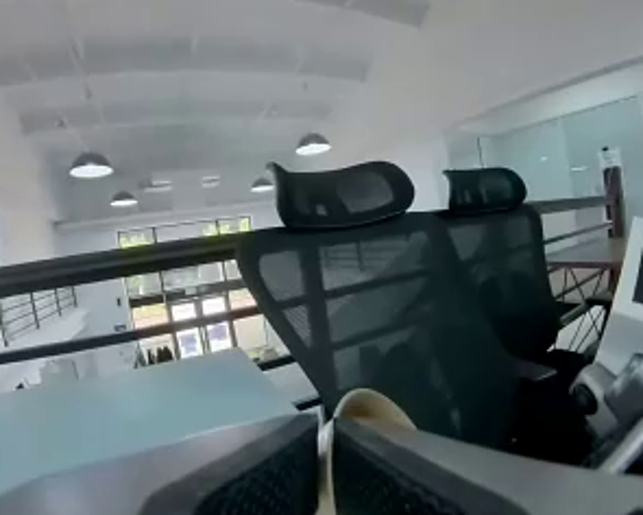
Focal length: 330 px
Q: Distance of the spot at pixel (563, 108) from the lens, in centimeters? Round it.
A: 360 centimeters, roughly.
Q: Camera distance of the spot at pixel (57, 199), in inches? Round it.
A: 203 inches.
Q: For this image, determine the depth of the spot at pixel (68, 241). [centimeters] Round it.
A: About 567 centimeters from the camera.
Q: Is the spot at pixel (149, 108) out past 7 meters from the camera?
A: nope
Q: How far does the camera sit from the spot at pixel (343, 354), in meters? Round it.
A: I'd say 0.47 meters.
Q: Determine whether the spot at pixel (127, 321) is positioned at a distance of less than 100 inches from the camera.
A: nope
